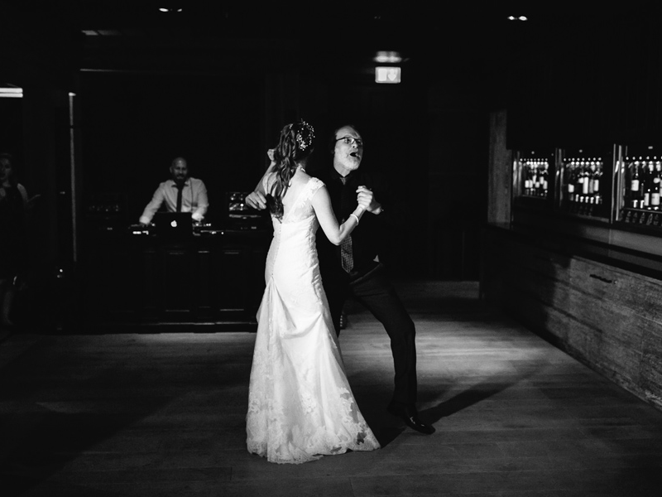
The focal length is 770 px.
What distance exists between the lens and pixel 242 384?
17.1 ft

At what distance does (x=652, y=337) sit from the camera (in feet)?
15.7

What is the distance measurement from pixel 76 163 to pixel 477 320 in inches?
187

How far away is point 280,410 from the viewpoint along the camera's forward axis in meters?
3.69

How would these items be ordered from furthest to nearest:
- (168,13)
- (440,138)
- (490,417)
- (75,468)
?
1. (440,138)
2. (168,13)
3. (490,417)
4. (75,468)

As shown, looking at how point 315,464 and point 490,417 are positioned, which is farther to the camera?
point 490,417

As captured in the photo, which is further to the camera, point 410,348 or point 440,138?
point 440,138

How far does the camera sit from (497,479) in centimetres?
358

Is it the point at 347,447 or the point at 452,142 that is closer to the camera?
the point at 347,447

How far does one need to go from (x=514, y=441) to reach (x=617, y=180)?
114 inches

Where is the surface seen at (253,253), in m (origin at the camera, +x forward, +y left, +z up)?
(7.03, 0.71, -0.04)

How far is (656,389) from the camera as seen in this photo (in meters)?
4.70

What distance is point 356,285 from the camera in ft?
13.3

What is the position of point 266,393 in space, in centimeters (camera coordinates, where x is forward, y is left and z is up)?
(374, 32, -70)

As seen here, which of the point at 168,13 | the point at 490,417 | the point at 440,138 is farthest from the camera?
the point at 440,138

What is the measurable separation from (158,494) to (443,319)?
468cm

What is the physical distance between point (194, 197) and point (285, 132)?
15.8 feet

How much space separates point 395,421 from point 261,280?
2.93m

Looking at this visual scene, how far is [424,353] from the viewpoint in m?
6.18

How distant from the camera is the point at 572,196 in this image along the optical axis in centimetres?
719

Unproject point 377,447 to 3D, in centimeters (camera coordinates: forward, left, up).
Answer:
(391, -24, -101)

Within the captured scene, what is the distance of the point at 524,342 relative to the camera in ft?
21.6

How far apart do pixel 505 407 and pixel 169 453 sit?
206cm
